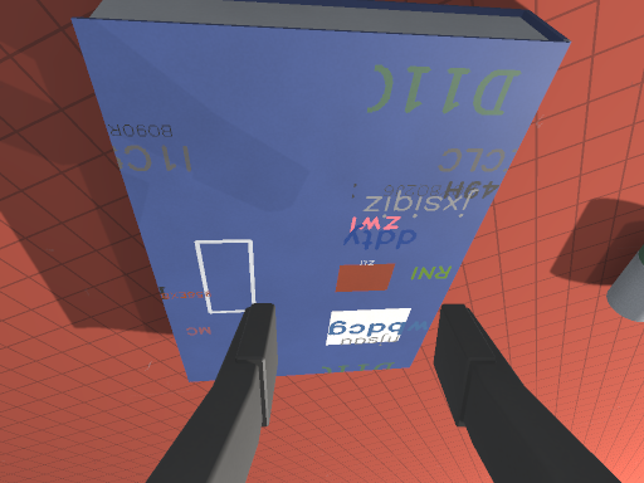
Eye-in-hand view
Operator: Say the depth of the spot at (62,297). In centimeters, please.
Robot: 20.2 cm
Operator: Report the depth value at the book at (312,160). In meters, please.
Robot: 0.128 m
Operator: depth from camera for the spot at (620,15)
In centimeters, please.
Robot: 13.3 cm
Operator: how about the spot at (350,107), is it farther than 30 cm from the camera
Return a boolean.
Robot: false
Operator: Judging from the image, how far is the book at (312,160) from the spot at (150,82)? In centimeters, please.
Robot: 4.9 cm
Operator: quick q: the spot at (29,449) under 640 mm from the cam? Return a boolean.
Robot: true
